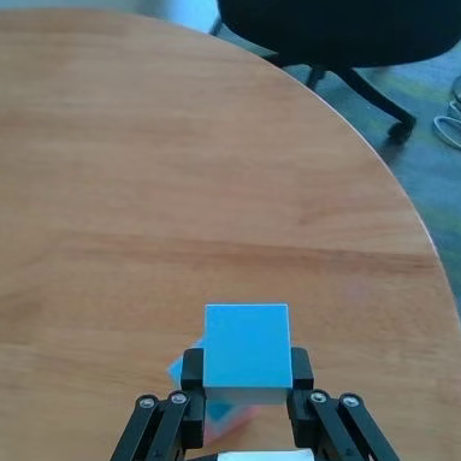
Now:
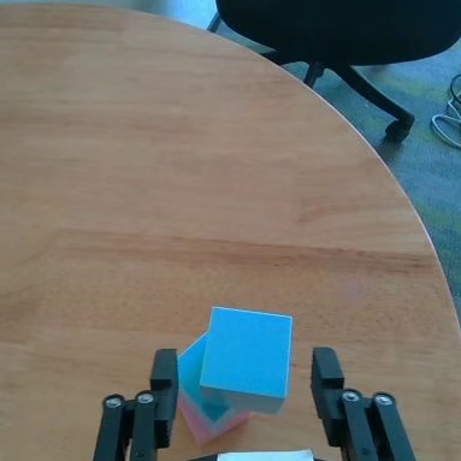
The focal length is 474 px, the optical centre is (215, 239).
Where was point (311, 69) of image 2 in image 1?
[312, 71]
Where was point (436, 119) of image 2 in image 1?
[438, 121]
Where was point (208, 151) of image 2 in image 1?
[210, 153]
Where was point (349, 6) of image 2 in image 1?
[350, 9]
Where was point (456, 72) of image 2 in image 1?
[458, 74]
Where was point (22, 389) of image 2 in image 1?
[26, 390]
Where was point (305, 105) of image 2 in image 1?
[306, 107]
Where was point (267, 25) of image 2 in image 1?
[269, 28]
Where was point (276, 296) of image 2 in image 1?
[278, 297]
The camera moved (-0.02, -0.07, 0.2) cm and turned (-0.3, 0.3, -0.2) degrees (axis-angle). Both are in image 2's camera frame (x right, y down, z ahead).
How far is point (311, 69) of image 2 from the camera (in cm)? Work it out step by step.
In image 1: (312, 71)
Lens distortion: small
Without the rotation = (312, 71) rotated by (0.3, -0.3, 0.2) degrees = (310, 69)
Shift in x = 310 - 311 = -1 px, too small to triangulate
Estimated depth ≈ 130.7 cm
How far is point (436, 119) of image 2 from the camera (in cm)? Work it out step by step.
In image 1: (438, 121)
Lens distortion: small
Without the rotation = (438, 121) rotated by (0.3, -0.3, 0.2) degrees = (436, 119)
Shift in x = 436 - 436 = 0 px, too small to triangulate
Estimated depth ≈ 137.9 cm
